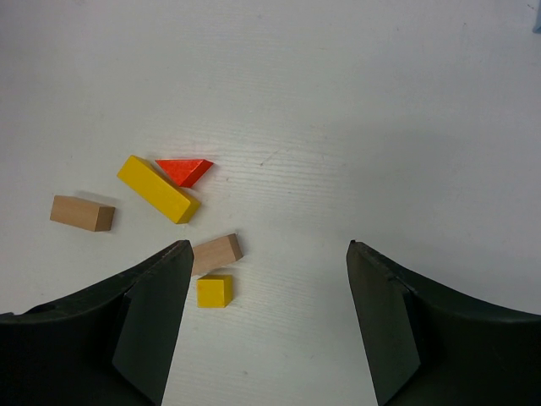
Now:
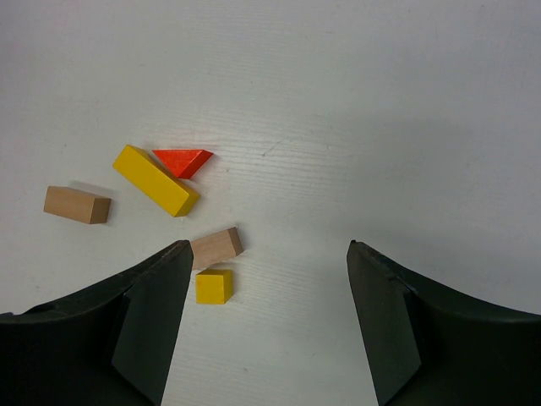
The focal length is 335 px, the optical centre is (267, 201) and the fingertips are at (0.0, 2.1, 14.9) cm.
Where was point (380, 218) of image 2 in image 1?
[374, 223]
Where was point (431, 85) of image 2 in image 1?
[419, 96]
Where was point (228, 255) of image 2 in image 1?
[228, 260]
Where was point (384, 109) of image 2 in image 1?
[375, 120]
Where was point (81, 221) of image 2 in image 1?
[86, 228]
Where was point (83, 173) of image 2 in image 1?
[88, 183]
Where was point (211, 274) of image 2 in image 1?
[212, 279]
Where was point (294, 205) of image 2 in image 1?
[291, 211]
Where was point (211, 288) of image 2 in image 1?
[211, 292]
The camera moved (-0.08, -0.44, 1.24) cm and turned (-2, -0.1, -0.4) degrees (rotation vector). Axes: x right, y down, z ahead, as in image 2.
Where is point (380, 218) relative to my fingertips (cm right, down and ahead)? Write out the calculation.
Match in image 1: (374, 223)
Lens distortion: small
With the camera's turn undone = (374, 223) rotated by (2, 0.1, 0.4) degrees = (374, 212)
Parallax in x = 374 − 380 = -6 px, too small to triangulate
Depth ≈ 28.1 cm
Right of the camera = (x − centre x) × depth / focal length = (380 − 267) × 28.1 / 335 = 9.5 cm
Down from the camera = (y − centre y) × depth / focal length = (218 − 201) × 28.1 / 335 = 1.4 cm
From the fingertips = (right, down, depth) − fingertips = (9.5, 1.4, 28.1) − (0.0, 2.1, 14.9) = (9.5, -0.7, 13.2) cm
Between the fingers? no
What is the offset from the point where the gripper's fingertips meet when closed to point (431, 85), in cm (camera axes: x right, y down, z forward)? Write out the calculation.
Match in image 1: (419, 96)
Lens distortion: small
With the camera's turn undone = (419, 96) rotated by (2, 0.1, 0.4) degrees = (422, 84)
Parallax in x = 422 − 431 = -9 px, too small to triangulate
Depth ≈ 27.3 cm
Right of the camera ≈ 13.6 cm
Down from the camera ≈ -9.6 cm
From the fingertips = (right, down, depth) − fingertips = (13.6, -9.6, 27.3) − (0.0, 2.1, 14.9) = (13.6, -11.7, 12.4) cm
Between the fingers? no
